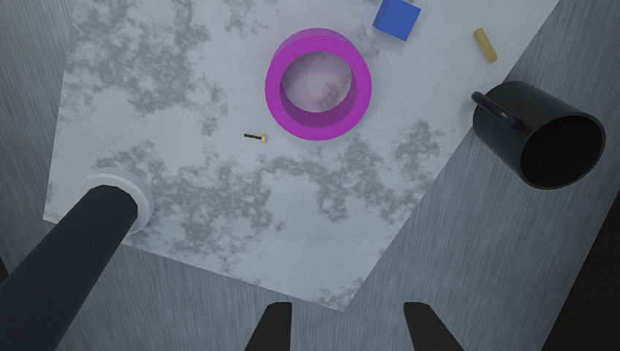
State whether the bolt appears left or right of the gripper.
Left

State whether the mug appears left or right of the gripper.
Right

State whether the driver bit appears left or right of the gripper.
Right

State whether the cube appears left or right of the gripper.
Right

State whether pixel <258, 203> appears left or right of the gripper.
Left

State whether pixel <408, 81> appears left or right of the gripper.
Right

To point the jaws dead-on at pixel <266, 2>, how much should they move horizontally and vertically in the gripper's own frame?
53 millimeters left, 70 millimeters up

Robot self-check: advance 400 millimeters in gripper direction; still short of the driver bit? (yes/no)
No

